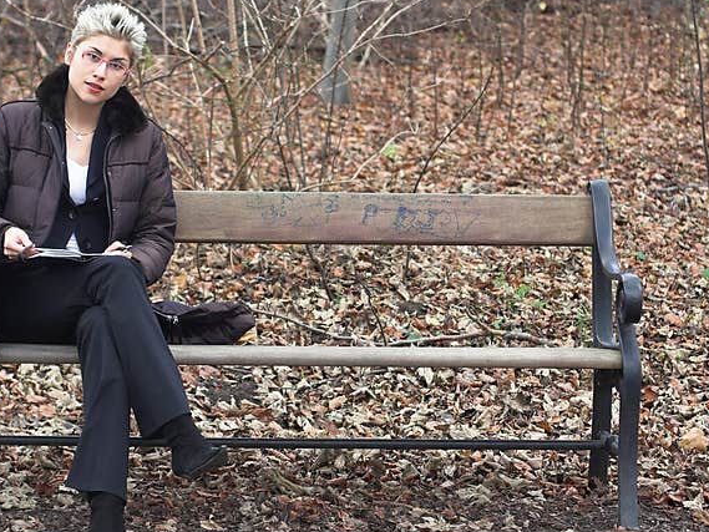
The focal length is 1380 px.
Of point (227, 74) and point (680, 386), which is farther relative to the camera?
point (227, 74)

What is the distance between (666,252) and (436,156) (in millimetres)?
2094

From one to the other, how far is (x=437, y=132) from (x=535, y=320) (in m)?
3.23

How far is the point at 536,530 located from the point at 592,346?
744 mm

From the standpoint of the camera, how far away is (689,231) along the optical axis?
8380 mm

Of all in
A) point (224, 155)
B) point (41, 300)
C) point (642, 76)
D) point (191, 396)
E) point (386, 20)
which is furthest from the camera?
point (642, 76)

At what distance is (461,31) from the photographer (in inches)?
494

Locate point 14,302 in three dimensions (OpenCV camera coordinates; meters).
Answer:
(-1.16, 0.12, 4.66)

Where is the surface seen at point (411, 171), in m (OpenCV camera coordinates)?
(0.38, -0.63, 9.21)

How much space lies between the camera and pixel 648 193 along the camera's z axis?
905cm

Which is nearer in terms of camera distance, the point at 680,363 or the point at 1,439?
the point at 1,439

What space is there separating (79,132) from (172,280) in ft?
8.62

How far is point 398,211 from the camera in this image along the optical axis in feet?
17.2

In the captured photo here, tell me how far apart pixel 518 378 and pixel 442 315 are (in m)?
0.79

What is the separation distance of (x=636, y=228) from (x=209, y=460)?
15.2ft

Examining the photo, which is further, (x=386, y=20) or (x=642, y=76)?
(x=642, y=76)

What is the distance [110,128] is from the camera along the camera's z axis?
486 cm

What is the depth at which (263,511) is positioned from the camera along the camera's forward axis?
16.0ft

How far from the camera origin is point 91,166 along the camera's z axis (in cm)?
482

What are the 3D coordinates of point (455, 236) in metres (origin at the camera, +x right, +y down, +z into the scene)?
(0.38, -0.11, 5.23)

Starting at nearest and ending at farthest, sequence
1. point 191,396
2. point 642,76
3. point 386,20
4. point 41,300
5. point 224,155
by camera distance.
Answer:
point 41,300
point 191,396
point 386,20
point 224,155
point 642,76

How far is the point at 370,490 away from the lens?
5.14 metres

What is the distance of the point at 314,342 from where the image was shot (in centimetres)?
677
